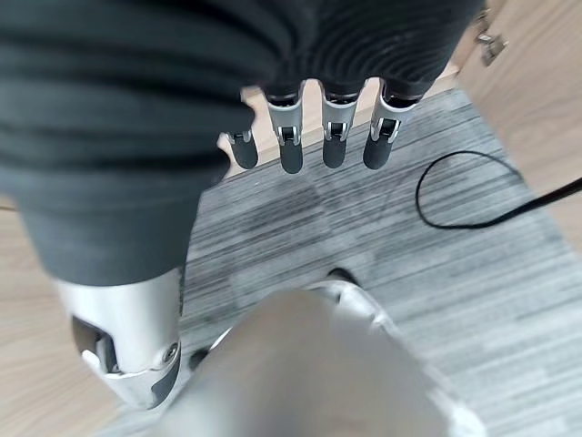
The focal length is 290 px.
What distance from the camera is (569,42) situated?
0.360 meters

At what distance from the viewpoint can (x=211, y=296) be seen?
0.677 meters

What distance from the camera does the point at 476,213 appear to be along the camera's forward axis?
599 mm

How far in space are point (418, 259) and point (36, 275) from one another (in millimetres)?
714

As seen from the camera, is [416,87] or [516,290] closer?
[416,87]

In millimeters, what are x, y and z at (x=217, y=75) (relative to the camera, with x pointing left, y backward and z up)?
(12, -58, 31)

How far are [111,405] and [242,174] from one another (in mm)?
595

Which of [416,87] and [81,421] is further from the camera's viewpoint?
[81,421]

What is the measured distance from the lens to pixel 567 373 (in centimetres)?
55.4

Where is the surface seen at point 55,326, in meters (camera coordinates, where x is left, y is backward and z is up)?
(0.391, -0.511, -0.167)

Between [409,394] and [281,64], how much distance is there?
18.7cm

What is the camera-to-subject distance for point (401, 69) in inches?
3.27

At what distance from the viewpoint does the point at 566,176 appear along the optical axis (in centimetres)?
47.5

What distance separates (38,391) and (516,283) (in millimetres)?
896

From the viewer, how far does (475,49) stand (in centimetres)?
50.2

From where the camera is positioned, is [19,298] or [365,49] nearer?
[365,49]

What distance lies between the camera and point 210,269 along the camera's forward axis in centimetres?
68.1

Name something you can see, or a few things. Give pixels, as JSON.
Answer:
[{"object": "floor", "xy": [436, 300]}]
